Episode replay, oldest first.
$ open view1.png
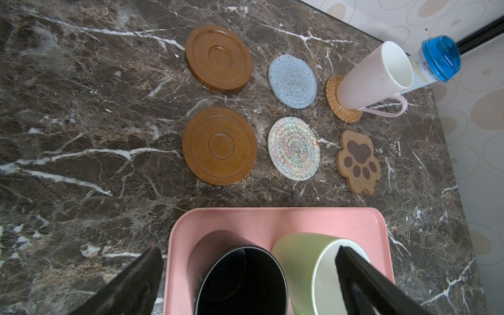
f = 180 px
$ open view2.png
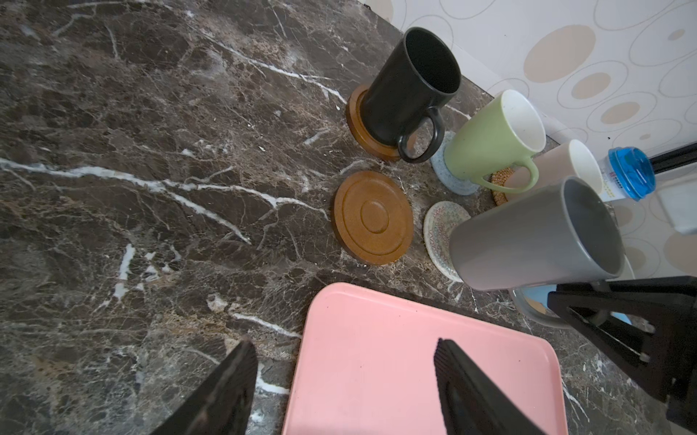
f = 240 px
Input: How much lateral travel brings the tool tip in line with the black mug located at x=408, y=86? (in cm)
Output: right 6.6 cm
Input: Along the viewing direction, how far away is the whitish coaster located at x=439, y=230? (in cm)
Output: approximately 33.4 cm
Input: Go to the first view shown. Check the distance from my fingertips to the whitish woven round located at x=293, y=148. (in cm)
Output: approximately 23.0 cm
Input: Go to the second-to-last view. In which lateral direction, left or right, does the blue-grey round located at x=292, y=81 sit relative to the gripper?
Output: right
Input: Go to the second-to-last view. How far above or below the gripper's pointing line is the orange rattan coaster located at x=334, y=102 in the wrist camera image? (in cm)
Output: up 1.7 cm
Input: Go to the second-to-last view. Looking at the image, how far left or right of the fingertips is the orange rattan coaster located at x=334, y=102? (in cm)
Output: right 17.7 cm
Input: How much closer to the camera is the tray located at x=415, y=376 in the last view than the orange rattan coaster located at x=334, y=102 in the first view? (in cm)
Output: 10.5 cm
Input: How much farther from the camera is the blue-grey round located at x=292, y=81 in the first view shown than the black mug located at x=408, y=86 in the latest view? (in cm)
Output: 8.0 cm
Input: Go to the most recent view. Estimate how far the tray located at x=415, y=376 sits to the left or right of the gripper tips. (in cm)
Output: right 7.6 cm
